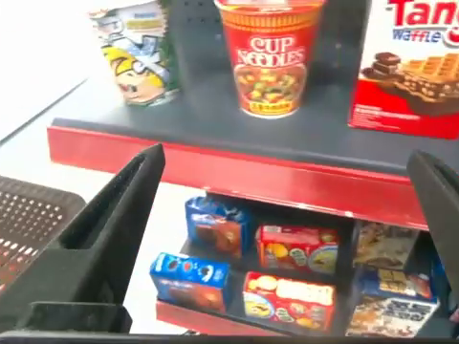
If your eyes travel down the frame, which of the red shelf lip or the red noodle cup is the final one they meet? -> the red shelf lip
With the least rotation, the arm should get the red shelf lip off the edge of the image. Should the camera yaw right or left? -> left
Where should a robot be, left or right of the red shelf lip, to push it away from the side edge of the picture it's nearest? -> right
